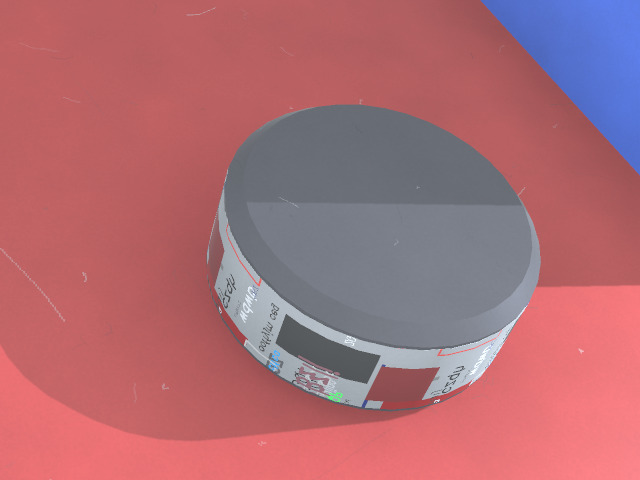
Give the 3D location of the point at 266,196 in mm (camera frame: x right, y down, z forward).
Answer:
(-13, -11, 258)

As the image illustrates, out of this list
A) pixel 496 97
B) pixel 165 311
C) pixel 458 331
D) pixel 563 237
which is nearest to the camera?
pixel 458 331

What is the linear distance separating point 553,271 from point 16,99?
170 mm

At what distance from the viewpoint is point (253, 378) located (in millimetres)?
264

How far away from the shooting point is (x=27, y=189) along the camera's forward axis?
28.8 cm

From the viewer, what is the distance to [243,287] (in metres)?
0.254

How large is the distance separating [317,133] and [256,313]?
0.055 meters

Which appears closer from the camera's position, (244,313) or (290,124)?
(244,313)

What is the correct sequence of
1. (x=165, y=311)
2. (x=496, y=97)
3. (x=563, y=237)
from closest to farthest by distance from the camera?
(x=165, y=311), (x=563, y=237), (x=496, y=97)

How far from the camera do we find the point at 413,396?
259 millimetres

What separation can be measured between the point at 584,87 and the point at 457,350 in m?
0.164

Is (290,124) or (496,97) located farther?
(496,97)

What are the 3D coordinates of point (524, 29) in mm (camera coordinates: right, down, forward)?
(78, -80, 397)

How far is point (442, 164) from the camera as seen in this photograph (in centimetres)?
28.4

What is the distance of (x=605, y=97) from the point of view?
0.369 m

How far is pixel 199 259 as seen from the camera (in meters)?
0.286

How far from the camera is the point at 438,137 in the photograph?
291 mm

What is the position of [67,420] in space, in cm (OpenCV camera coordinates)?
(-5.9, 4.2, 24.2)

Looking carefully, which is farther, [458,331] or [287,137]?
[287,137]

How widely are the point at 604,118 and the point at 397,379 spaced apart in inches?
6.47

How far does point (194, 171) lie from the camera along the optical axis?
309mm

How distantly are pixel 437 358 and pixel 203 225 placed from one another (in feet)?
0.273

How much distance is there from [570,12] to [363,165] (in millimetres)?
141
